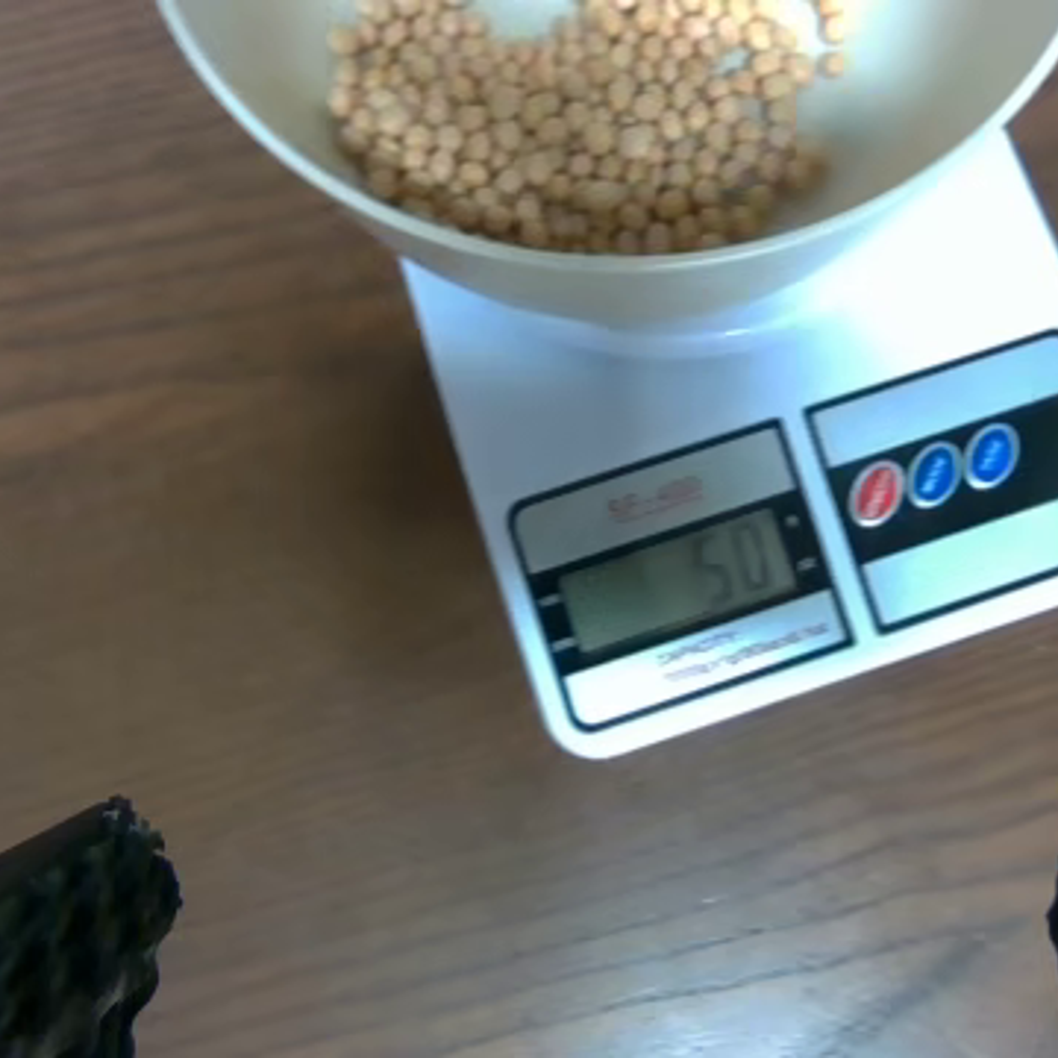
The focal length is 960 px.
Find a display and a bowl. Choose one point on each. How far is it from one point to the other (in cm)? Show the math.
Display: at (709, 571), depth ≈ 22.0 cm
Bowl: at (950, 57), depth ≈ 20.3 cm
Difference in the image plane ≈ 12.2 cm
Depth difference = 22.0 - 20.3 = 1.7 cm
Distance = sqrt(difference in the image plane^2 + depth difference^2) = sqrt(12.2^2 + 1.7^2) = 12.3 cm
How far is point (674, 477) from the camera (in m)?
0.221
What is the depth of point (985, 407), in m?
0.224
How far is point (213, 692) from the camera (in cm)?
23.3
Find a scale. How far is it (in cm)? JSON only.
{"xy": [800, 486], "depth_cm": 22.2}
